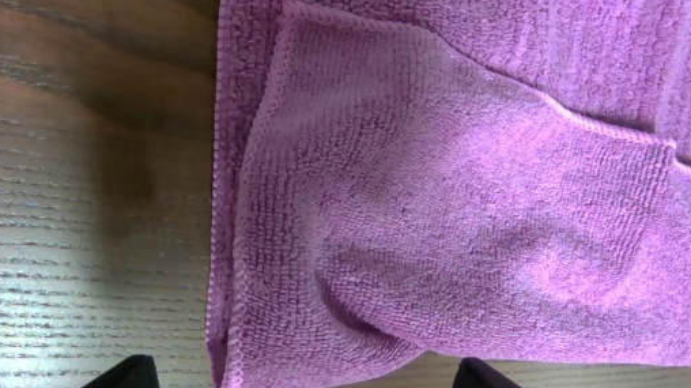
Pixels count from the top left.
The end effector reaches the purple cloth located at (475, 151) with its fingertips after moving 5.8 cm to the right, 2.9 cm up and 7.1 cm forward.
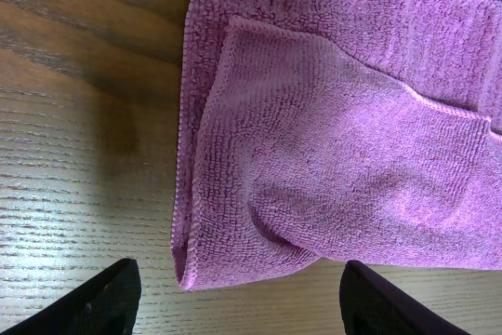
The end effector reaches the purple cloth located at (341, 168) with its fingertips after moving 5.2 cm to the right, 0.6 cm up and 6.4 cm forward.
